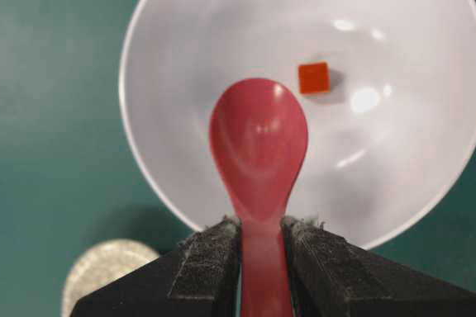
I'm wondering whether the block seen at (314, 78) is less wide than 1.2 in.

yes

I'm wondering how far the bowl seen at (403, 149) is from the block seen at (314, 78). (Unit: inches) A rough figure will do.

2

